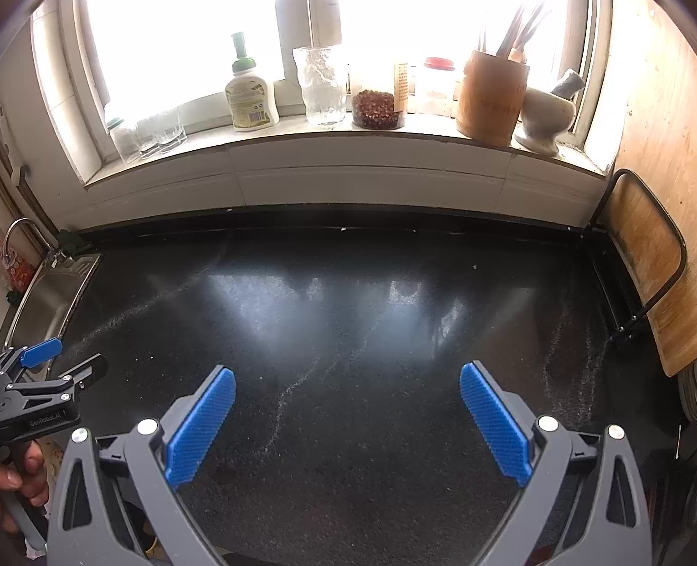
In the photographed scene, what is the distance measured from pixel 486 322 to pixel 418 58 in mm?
387

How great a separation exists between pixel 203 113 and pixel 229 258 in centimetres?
28.6

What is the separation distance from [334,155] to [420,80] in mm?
175

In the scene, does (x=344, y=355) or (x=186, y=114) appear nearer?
(x=344, y=355)

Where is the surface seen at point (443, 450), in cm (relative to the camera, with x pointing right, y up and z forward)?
(10.6, -18.8, 25.9)

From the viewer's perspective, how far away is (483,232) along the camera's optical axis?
44.9 centimetres

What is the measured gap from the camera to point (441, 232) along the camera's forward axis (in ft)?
1.514

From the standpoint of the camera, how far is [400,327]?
0.359 m

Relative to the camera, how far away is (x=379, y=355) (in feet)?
1.103

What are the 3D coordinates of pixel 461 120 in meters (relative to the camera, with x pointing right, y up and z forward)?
(0.164, 0.237, 0.332)

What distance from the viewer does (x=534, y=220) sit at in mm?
419

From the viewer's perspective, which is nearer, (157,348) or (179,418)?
(179,418)

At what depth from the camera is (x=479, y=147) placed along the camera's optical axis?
33.9cm

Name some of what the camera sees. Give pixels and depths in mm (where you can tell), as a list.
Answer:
- wooden board (643, 255)
- windowsill (347, 126): 358 mm
- soap bottle (249, 98): 335 mm
- wooden utensil holder (490, 100): 275 mm

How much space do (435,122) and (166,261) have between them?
0.537 m

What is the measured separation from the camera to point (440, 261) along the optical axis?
1.387 feet

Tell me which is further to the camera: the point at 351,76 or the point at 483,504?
the point at 351,76

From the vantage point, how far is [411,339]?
34.6cm
